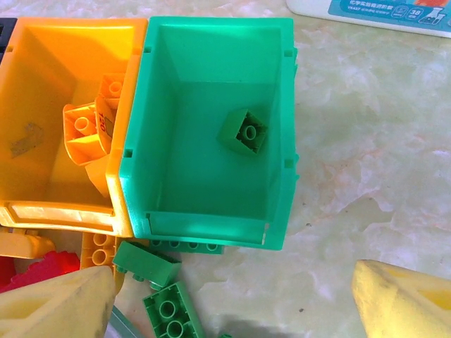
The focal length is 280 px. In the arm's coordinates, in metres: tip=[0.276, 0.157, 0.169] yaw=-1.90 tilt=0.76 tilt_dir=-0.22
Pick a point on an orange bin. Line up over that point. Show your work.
Orange bin: pixel (57, 63)
Spot straight below the gripper: (249, 265)
Gap right in the picture ~ -0.185 m
Gap up in the picture ~ 0.198 m
Picture right, in the arm's axes = (cos(yaw), sin(yaw)) = (cos(-1.90), sin(-1.90)) = (-0.323, -0.946)
Picture up, in the arm's axes = (-sin(yaw), cos(yaw)) = (0.946, -0.323)
Move = gap right * picture right + gap up * picture up = -0.185 * (-0.323, -0.946) + 0.198 * (0.946, -0.323) = (0.247, 0.111) m
Goal = tip + move = (0.276, 0.157) + (0.247, 0.111) = (0.523, 0.268) m
Distance to move = sqrt(0.247**2 + 0.111**2) = 0.271 m
Lined up before the move (within 0.02 m)? 0.271 >= 0.02, so no
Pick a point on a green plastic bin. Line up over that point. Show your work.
Green plastic bin: pixel (216, 77)
Spot straight below the gripper: (249, 265)
Gap right in the picture ~ -0.026 m
Gap up in the picture ~ 0.188 m
Picture right, in the arm's axes = (cos(yaw), sin(yaw)) = (cos(-1.90), sin(-1.90)) = (-0.323, -0.946)
Picture up, in the arm's axes = (-sin(yaw), cos(yaw)) = (0.946, -0.323)
Move = gap right * picture right + gap up * picture up = -0.026 * (-0.323, -0.946) + 0.188 * (0.946, -0.323) = (0.186, -0.036) m
Goal = tip + move = (0.276, 0.157) + (0.186, -0.036) = (0.462, 0.121) m
Distance to move = sqrt(0.186**2 + (-0.036)**2) = 0.189 m
Lined up before the move (within 0.02 m)? 0.189 >= 0.02, so no
